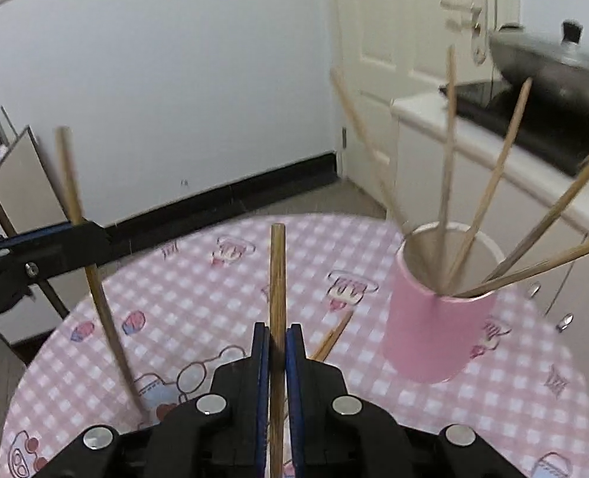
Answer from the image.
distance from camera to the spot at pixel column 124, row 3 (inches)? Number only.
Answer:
43.2
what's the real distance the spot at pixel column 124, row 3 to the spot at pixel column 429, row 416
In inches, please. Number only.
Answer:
61.6
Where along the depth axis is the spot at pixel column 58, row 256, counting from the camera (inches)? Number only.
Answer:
4.6
